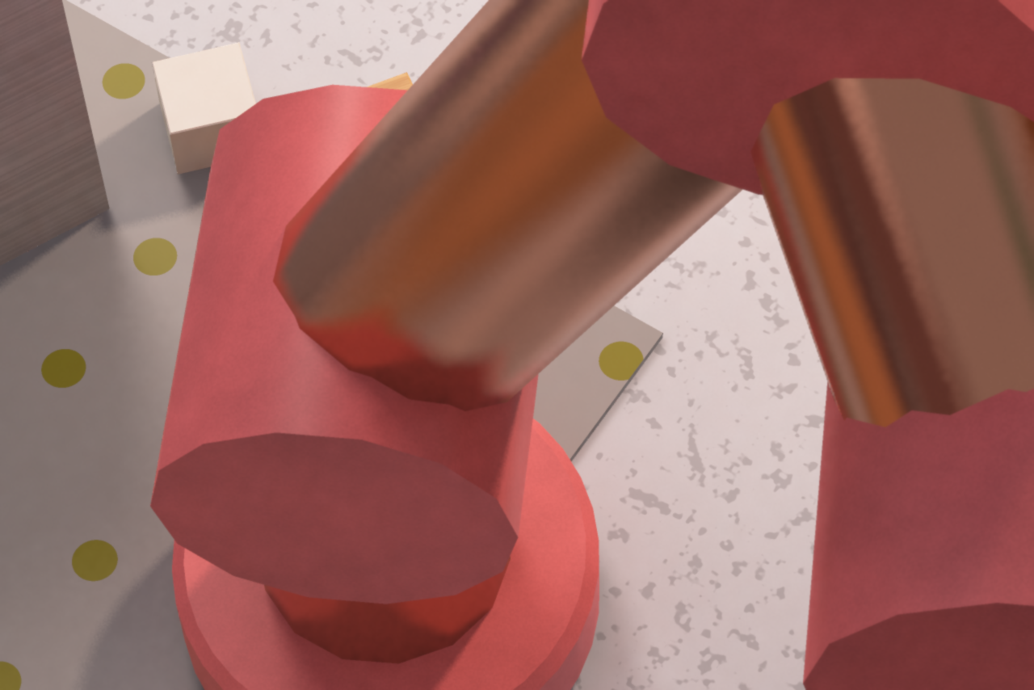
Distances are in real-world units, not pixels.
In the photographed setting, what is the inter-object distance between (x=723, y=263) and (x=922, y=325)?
16.92 inches

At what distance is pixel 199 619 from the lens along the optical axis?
113.5cm

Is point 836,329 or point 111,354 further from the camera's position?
point 111,354

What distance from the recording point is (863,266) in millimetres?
811

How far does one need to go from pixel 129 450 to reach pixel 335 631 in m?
0.127

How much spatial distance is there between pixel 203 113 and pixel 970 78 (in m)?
0.488

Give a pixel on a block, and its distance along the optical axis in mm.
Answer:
(201,101), 1239 mm

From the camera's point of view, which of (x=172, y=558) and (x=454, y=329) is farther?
(x=172, y=558)

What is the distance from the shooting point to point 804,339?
4.007 feet

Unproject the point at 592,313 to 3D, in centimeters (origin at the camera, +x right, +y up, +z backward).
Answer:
(1.9, 0.8, -94.6)

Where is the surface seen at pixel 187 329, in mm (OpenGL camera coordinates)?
(-89, 4, -1014)

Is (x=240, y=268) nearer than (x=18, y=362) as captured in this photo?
Yes

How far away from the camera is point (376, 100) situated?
101.8 cm

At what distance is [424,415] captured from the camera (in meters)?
0.977

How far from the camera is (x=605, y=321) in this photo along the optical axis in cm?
122.3

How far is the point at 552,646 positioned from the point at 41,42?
244mm

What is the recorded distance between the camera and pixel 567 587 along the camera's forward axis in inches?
44.77

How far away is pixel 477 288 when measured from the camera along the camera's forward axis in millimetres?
928
